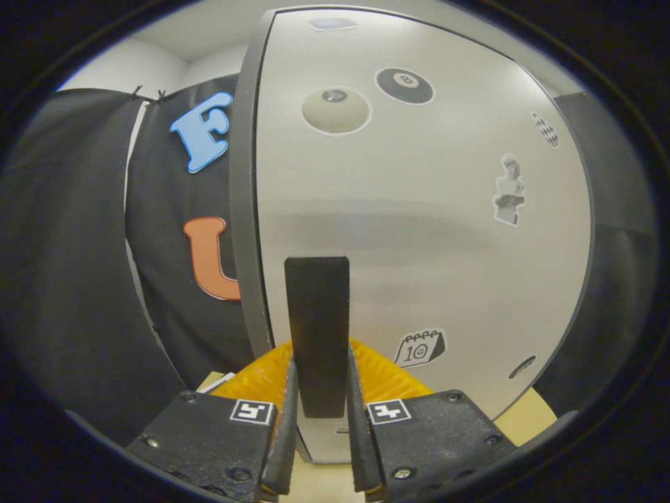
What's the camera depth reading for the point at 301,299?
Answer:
112 mm.
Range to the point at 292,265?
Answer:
110 mm.
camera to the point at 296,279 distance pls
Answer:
111 mm.
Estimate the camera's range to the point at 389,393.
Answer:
79 mm.
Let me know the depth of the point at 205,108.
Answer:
695 mm.
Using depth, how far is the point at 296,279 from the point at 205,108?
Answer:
1094 mm.
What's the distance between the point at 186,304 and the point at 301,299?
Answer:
739 mm.
